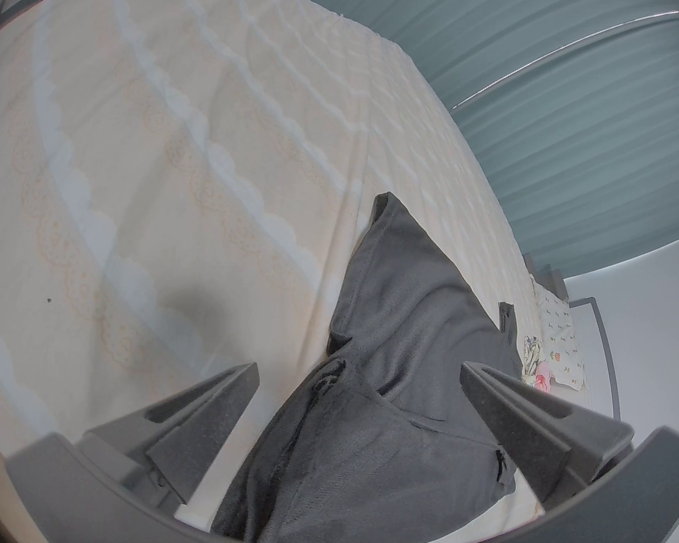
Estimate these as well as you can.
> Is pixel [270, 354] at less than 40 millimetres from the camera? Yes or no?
No.
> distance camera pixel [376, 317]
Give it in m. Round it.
0.16 metres.
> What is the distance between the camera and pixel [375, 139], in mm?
248 millimetres.
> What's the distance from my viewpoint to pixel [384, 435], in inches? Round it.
5 inches.
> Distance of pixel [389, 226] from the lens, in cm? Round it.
19 centimetres.
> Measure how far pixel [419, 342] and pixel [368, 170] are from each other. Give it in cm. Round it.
18 centimetres.
